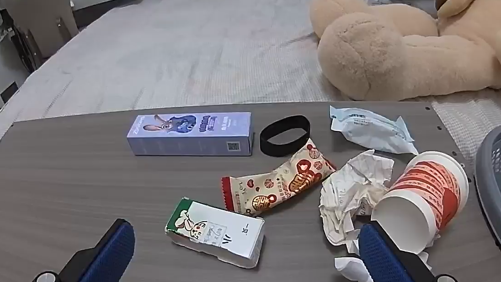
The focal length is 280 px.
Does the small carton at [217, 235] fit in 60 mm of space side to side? yes
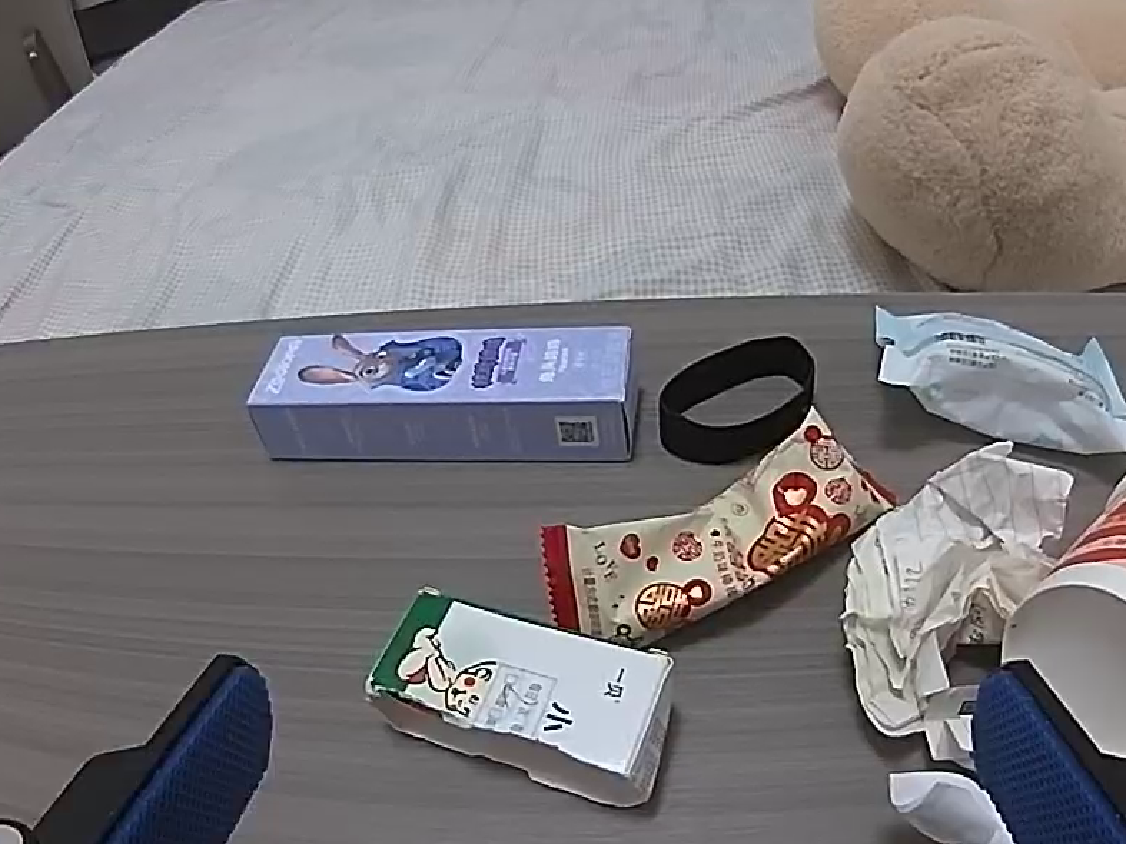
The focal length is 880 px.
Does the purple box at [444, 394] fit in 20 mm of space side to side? no
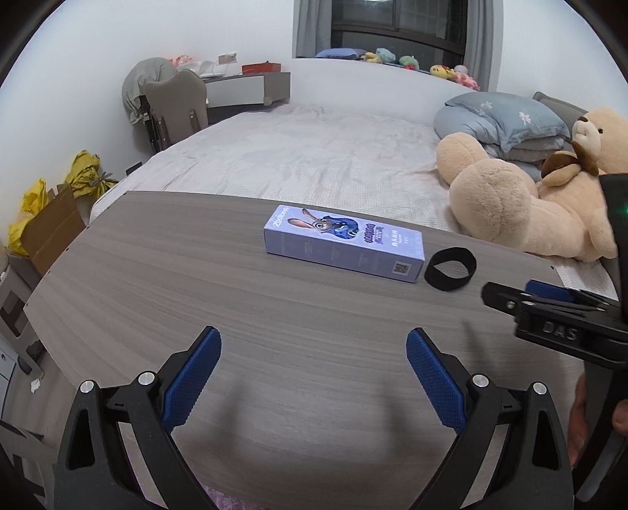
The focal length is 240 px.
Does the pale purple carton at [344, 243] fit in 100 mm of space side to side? yes
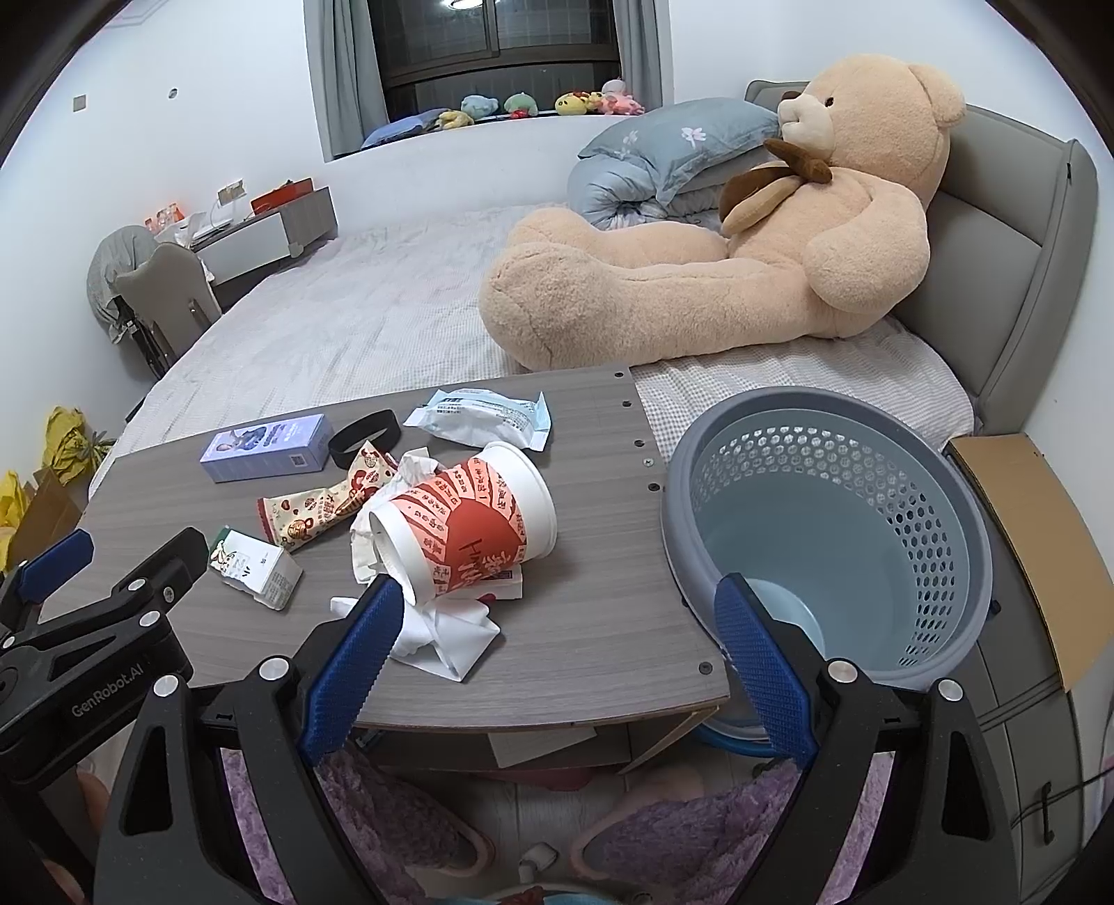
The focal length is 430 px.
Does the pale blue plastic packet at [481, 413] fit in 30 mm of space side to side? no
